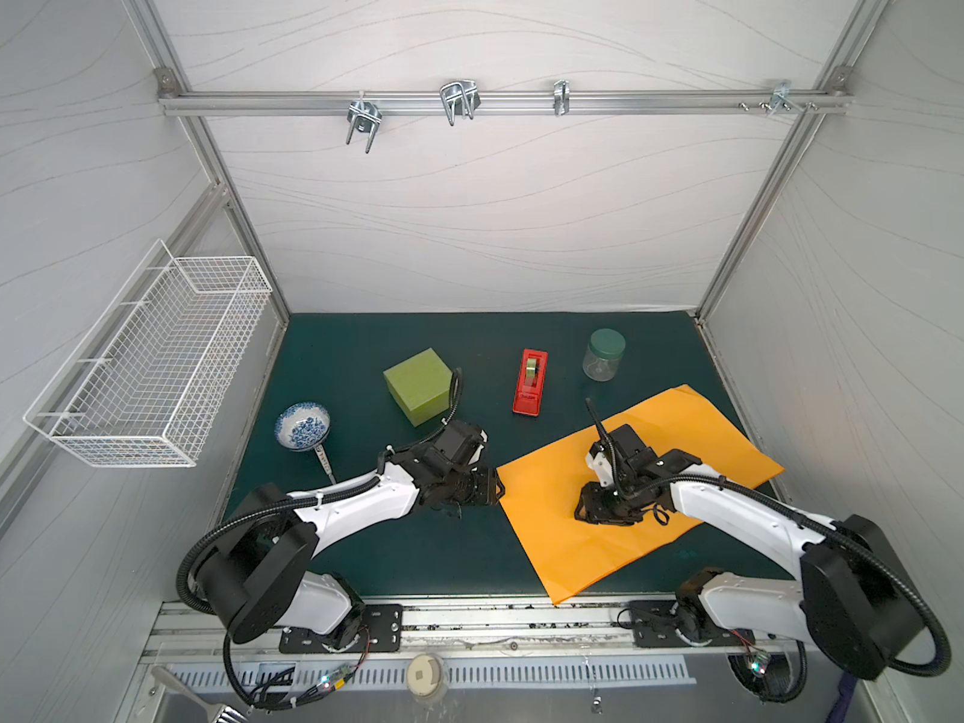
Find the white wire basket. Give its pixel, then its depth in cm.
(143, 384), 69.6 cm
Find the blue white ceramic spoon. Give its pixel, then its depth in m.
(300, 426), 0.998 m
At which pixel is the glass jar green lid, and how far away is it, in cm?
(604, 350), 103.5 cm
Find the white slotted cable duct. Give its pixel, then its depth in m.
(177, 674), 0.709 m
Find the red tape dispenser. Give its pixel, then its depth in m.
(529, 399), 0.988 m
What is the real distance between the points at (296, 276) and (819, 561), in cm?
119.2
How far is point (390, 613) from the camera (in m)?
0.762
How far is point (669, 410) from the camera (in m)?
1.044
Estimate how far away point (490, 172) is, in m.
0.955
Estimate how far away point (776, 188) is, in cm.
96.5
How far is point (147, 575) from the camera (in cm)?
73.8
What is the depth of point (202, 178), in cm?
91.5
